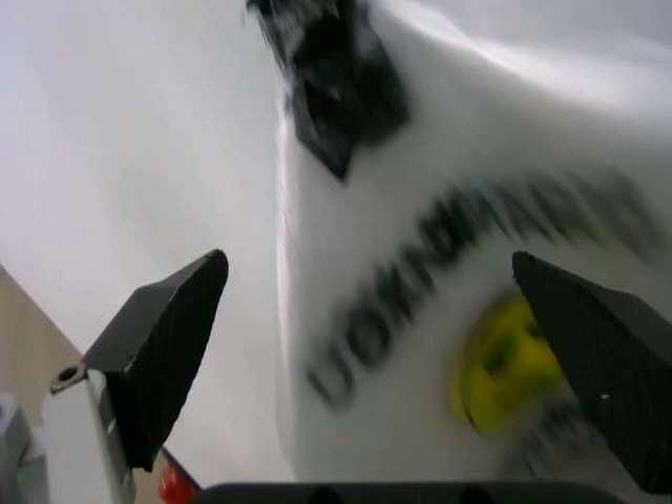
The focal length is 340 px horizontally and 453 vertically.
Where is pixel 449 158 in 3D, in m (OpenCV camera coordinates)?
(0.069, -0.042, 0.199)

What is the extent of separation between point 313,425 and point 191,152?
21.9 cm

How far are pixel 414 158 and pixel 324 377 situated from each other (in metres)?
0.119

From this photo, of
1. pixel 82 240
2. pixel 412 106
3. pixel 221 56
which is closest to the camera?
pixel 412 106

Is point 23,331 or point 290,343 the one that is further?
point 23,331

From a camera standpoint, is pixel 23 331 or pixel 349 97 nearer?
pixel 349 97

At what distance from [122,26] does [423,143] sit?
273 millimetres

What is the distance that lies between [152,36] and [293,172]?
175mm

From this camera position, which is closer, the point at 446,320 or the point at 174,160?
the point at 446,320

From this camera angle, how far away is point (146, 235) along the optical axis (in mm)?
415

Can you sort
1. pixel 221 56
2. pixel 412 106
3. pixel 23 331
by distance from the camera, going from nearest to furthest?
pixel 412 106
pixel 221 56
pixel 23 331

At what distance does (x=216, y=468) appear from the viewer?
654 mm

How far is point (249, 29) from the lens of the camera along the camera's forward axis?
0.243m

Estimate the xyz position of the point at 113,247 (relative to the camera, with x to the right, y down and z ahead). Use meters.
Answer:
(-0.299, -0.007, 0.463)

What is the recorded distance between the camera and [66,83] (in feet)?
1.177

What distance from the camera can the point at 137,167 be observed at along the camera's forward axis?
0.367 m

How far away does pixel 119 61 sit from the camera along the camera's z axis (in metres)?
0.313

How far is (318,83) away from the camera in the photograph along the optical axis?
19.5 centimetres

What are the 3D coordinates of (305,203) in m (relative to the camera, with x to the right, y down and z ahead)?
(-0.017, -0.024, 0.216)

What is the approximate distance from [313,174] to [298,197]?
0.015 metres

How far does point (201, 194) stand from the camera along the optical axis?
1.115 feet

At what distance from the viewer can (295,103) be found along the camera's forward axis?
205mm

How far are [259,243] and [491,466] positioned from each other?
0.238 metres
